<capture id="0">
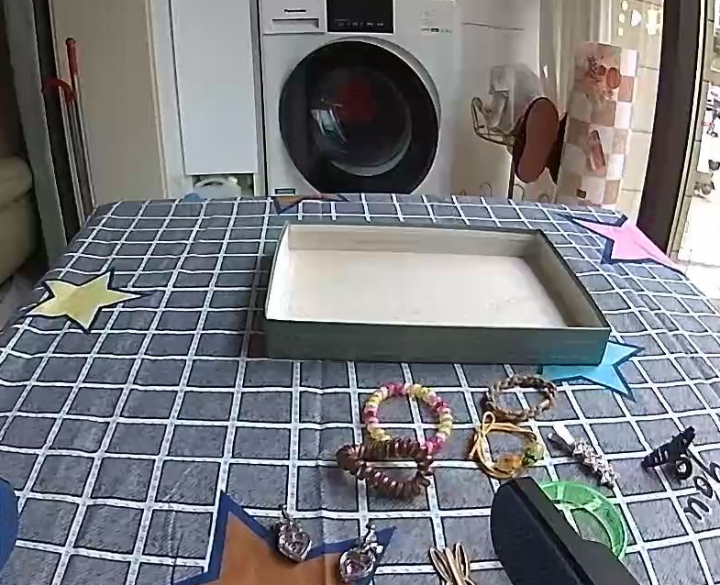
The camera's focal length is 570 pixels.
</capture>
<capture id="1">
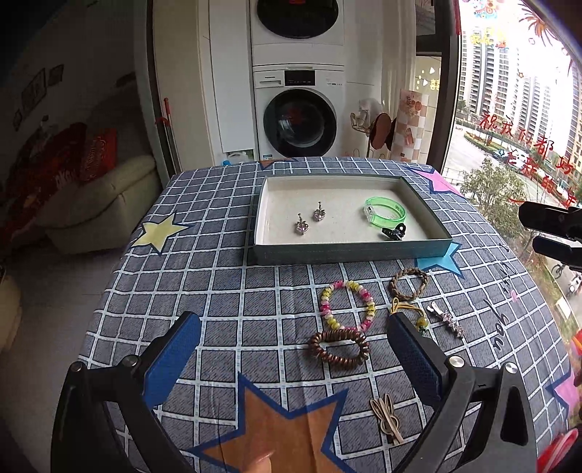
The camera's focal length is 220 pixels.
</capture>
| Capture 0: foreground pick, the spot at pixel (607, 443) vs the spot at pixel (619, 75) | The spot at pixel (607, 443). |
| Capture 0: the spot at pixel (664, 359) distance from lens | 19 in. |
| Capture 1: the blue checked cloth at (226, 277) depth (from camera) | 11 in. |
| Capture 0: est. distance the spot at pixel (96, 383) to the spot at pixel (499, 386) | 12 in. |
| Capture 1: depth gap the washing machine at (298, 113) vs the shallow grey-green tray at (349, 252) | 38 in. |
